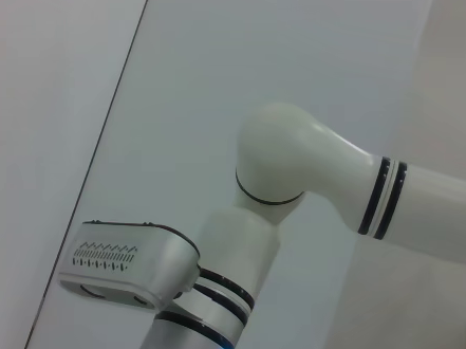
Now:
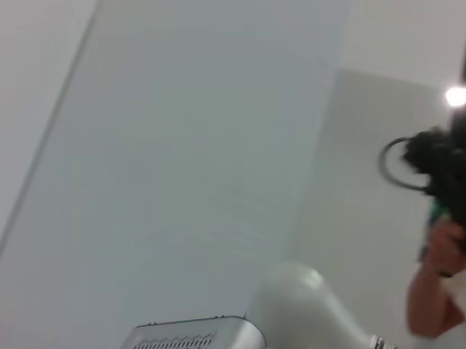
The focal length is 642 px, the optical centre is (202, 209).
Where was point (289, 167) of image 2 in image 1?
[394, 53]
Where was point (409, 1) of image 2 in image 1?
out of view
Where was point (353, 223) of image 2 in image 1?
[455, 121]
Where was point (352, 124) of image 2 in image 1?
[460, 13]
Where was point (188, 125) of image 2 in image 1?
[287, 9]
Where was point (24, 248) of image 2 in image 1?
[122, 137]
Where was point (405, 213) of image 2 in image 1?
out of view
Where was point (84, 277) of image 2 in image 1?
[179, 167]
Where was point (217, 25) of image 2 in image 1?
out of view
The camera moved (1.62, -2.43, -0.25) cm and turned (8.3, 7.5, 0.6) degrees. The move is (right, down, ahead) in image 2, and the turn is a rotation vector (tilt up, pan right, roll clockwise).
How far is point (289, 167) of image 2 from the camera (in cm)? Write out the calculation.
In image 1: (394, 53)
Lens distortion: small
Without the rotation = (394, 53) rotated by (-8.3, -7.5, -0.6) degrees = (301, 151)
Disparity in y = 151 − 167 = -16 px
Pixels from centre = 151 − 209 = -58 px
Depth = (focal length × move down − pixels from centre × move ahead) / disparity = (642 × (-2.43) − (-58) × (-0.25)) / (-16) = (-1560.06 − 14.5) / (-16) = -1574.56 / (-16) = 98.4 cm
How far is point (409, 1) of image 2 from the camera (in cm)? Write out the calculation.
In image 1: out of view, so can't triangulate
Estimated depth ≈ 208.9 cm
